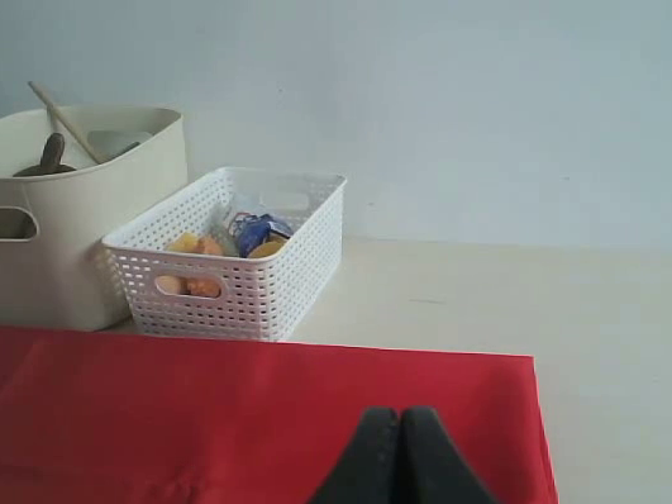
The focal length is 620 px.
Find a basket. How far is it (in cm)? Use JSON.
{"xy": [268, 291], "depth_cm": 48.2}
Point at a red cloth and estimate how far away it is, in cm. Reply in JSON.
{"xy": [153, 459], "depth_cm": 38.8}
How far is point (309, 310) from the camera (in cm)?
56.9
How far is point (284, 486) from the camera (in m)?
0.370
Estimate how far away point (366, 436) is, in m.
0.102
